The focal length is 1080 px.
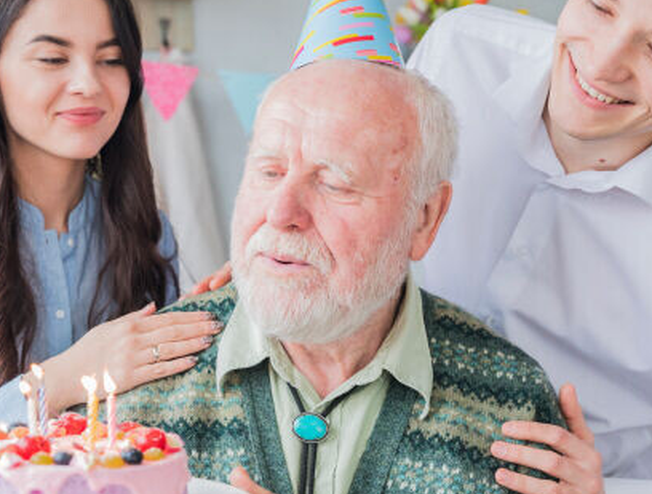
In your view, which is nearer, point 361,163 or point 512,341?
point 361,163

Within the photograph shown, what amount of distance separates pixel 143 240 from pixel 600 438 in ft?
2.90

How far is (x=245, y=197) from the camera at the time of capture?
1392mm

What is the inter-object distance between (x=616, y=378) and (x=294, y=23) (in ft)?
5.80

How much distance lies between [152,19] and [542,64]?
1.60 meters

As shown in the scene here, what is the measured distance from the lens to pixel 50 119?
1813 mm

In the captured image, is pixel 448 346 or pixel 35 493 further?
pixel 448 346

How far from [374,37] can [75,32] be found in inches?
23.0

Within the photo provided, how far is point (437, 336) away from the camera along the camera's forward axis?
1.48m

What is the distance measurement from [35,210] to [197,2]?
137 cm

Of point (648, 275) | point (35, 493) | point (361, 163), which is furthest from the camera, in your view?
point (648, 275)

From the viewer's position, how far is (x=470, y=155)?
70.1 inches

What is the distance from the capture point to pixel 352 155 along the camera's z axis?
1366 mm

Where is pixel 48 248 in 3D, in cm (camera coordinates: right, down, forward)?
(-49, 0, 189)

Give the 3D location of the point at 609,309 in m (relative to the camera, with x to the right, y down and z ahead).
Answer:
(0.45, 0.10, 1.69)

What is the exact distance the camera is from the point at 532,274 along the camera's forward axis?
5.59 ft

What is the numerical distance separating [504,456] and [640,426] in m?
0.46

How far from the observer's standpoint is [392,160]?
4.58 ft

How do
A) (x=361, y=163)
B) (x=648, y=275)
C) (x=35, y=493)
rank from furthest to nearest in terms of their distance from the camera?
(x=648, y=275), (x=361, y=163), (x=35, y=493)

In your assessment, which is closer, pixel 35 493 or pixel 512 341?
pixel 35 493

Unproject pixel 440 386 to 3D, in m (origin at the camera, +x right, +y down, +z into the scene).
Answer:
(0.15, 0.18, 1.42)

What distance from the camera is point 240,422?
4.55ft

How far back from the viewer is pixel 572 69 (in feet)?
5.00
